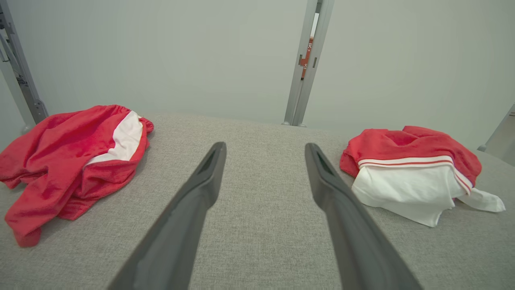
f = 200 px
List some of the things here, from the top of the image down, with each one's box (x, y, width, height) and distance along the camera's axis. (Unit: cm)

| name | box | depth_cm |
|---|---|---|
| red and white garment | [0, 105, 153, 141] | 20.6 |
| red and white garment | [340, 126, 165, 101] | 24.4 |

